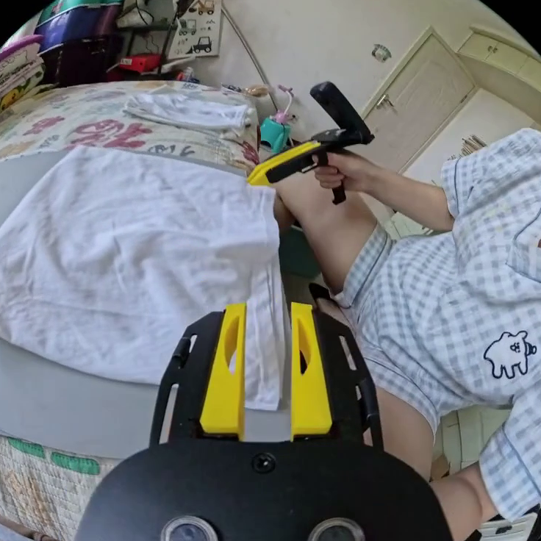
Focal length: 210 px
Question: Looking at this photo, what's the depth of the spot at <92, 373>?
Answer: 11.8 cm

Question: What's the distance from my viewpoint to the spot at <201, 148>?
Answer: 41.5 cm

Question: Need depth of the spot at <392, 146> from the camera.
Answer: 209.4 cm

Question: Quick one: the spot at <121, 320> or the spot at <217, 158>, which is farther out from the camera?
Answer: The spot at <217, 158>

Question: Checking: how far is the spot at <254, 325> from my camera right now?
Answer: 21.5 cm

Question: how far away is the spot at <147, 392> from the camera in this shot
Answer: 13.3 cm

Question: If I drew a straight line from the spot at <147, 392> to the spot at <121, 320>, how long would it be?
Answer: 6.9 cm

Question: Based on this photo, what's the distance between the spot at <201, 148> and the spot at <217, 158>?
Answer: 5.3 cm

